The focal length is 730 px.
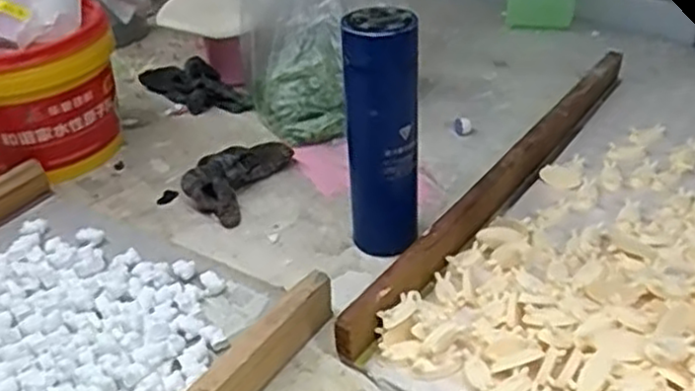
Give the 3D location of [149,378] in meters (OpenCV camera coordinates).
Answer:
(-0.150, 0.139, 0.550)

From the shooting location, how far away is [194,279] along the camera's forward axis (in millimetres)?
657

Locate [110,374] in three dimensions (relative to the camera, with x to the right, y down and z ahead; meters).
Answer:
(-0.179, 0.135, 0.548)

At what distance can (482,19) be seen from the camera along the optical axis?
1.189 meters

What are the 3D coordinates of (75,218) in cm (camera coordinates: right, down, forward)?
(-28.3, 2.4, 75.7)

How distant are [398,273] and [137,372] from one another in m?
0.220

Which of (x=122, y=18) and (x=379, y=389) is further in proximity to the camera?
(x=122, y=18)

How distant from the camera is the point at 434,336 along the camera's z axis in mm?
558

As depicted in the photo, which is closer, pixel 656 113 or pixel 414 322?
pixel 414 322

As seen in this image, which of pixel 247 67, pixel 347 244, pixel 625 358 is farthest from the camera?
pixel 247 67

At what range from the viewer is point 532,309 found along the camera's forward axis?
23.06 inches

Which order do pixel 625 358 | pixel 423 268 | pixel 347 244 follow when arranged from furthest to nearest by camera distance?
pixel 347 244
pixel 423 268
pixel 625 358

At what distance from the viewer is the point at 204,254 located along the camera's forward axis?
0.706 metres

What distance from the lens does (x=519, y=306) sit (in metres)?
0.591

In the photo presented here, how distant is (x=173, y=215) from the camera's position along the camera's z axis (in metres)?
0.775

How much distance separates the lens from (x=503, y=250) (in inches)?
25.69

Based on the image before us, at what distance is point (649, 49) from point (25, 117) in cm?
85.8

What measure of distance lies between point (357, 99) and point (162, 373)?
27.1 centimetres

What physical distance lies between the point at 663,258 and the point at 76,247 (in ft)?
1.761

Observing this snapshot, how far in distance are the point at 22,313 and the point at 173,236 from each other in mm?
172

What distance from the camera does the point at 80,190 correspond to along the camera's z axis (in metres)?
0.817

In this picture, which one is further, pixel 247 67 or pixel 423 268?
pixel 247 67

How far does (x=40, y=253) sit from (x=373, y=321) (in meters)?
0.330
